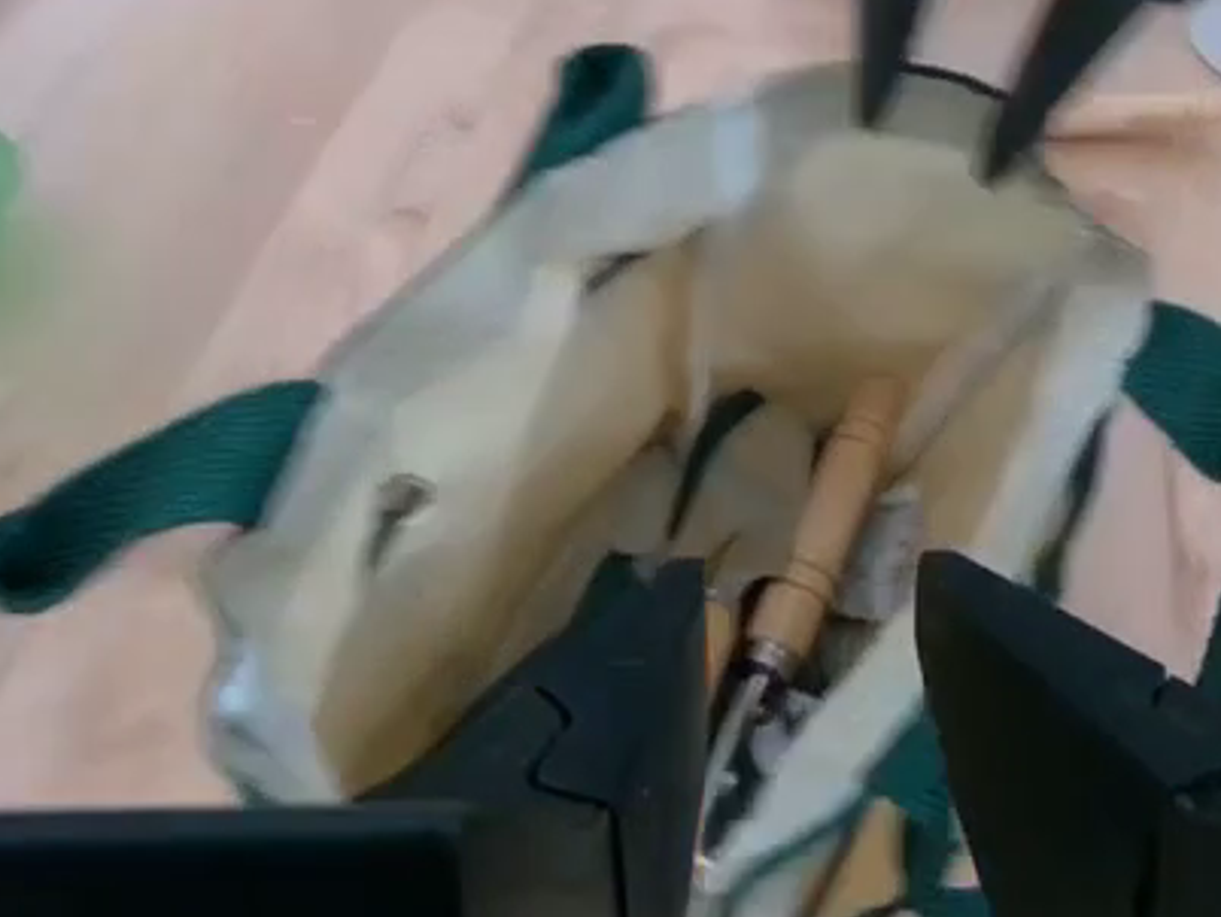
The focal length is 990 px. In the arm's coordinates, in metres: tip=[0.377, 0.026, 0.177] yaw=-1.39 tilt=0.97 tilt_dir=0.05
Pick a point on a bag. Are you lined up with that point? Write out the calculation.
Bag: at (742, 253)
Going straight down, the gripper lands at: (630, 880)
Gap right in the image ≈ 0.012 m
Gap up in the image ≈ 0.128 m
Image right, in the arm's axes = (cos(yaw), sin(yaw)) = (cos(-1.39), sin(-1.39)) = (0.180, -0.984)
Image up, in the arm's axes = (-sin(yaw), cos(yaw)) = (0.984, 0.180)
Move = gap right * image right + gap up * image up = 0.012 * (0.180, -0.984) + 0.128 * (0.984, 0.180) = (0.128, 0.011) m
Target = tip + move = (0.377, 0.026) + (0.128, 0.011) = (0.505, 0.037) m
Distance to move = sqrt(0.128^2 + 0.011^2) = 0.128 m
Lined up (within 0.02 m)? 0.128 >= 0.02, so no
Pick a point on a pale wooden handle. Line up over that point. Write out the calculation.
Pale wooden handle: at (797, 602)
Going straight down, the gripper lands at: (630, 880)
Gap right in the image ≈ 0.038 m
Gap up in the image ≈ 0.063 m
Image right, in the arm's axes = (cos(yaw), sin(yaw)) = (cos(-1.39), sin(-1.39)) = (0.180, -0.984)
Image up, in the arm's axes = (-sin(yaw), cos(yaw)) = (0.984, 0.180)
Move = gap right * image right + gap up * image up = 0.038 * (0.180, -0.984) + 0.063 * (0.984, 0.180) = (0.069, -0.026) m
Target = tip + move = (0.377, 0.026) + (0.069, -0.026) = (0.446, 0.000) m
Distance to move = sqrt(0.069^2 + (-0.026)^2) = 0.074 m
Lined up before moving (within 0.02 m)? 0.074 >= 0.02, so no
